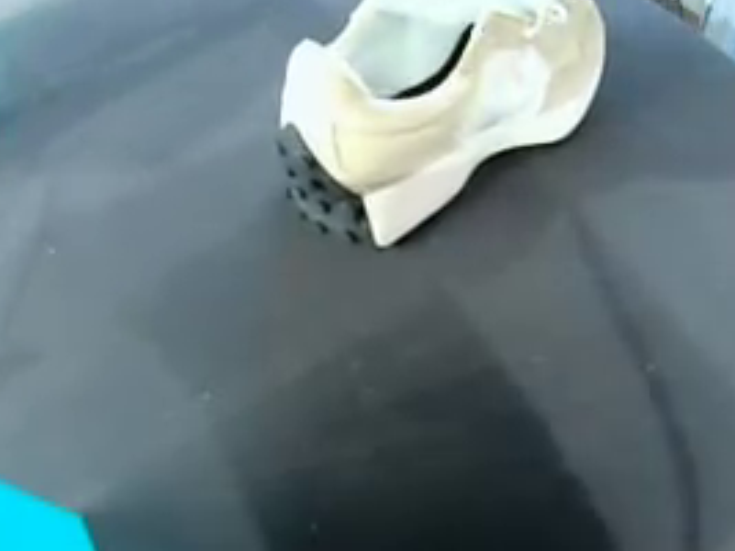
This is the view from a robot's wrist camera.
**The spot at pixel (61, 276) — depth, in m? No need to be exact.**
Maybe 0.37 metres.

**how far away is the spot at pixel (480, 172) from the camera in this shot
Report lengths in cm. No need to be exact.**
It's 38 centimetres away.

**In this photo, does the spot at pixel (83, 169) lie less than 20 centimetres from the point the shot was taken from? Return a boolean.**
False

